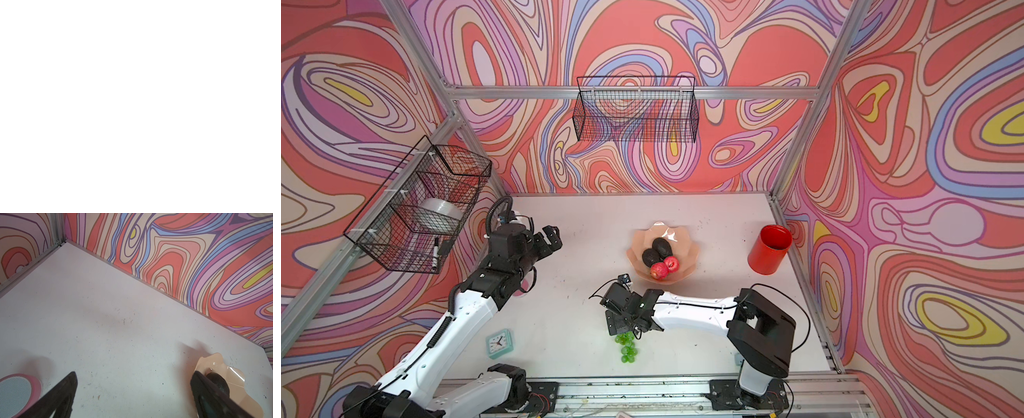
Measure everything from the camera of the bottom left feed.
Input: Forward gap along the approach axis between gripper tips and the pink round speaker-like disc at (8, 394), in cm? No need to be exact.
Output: around 5 centimeters
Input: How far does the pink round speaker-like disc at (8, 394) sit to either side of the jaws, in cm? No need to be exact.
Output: 19 centimeters left
